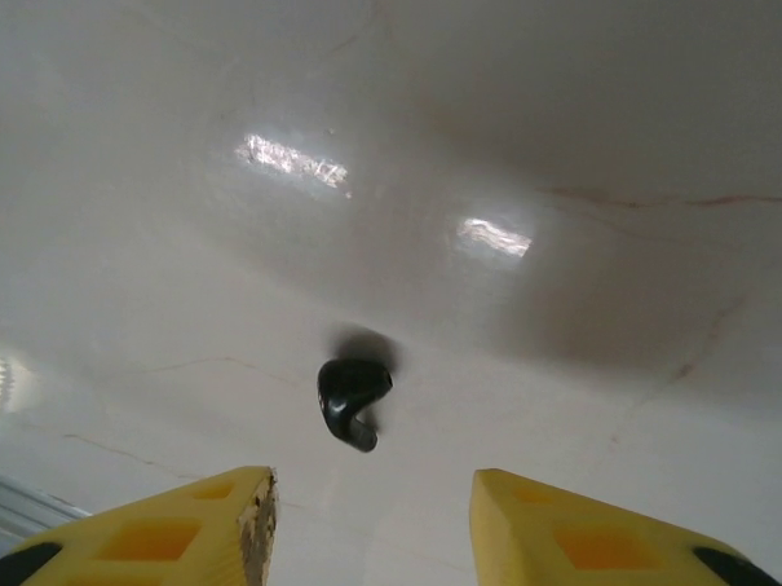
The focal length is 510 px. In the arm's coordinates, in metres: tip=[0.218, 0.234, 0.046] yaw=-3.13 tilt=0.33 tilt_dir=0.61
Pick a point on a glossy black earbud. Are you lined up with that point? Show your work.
Glossy black earbud: at (349, 383)
Going straight down, the gripper lands at: (408, 379)
Gap right in the picture ≈ -0.011 m
Gap up in the picture ≈ 0.003 m
Picture right, in the arm's axes = (cos(yaw), sin(yaw)) = (cos(-3.13), sin(-3.13)) = (-1.000, -0.012)
Picture up, in the arm's axes = (-sin(yaw), cos(yaw)) = (0.012, -1.000)
Move = gap right × picture right + gap up × picture up = -0.011 × (-1.000, -0.012) + 0.003 × (0.012, -1.000) = (0.011, -0.003) m
Goal = tip + move = (0.218, 0.234) + (0.011, -0.003) = (0.229, 0.231) m
Distance to move = √(0.011² + (-0.003)²) = 0.011 m
Lined up (within 0.02 m)? 0.011 < 0.02, so yes
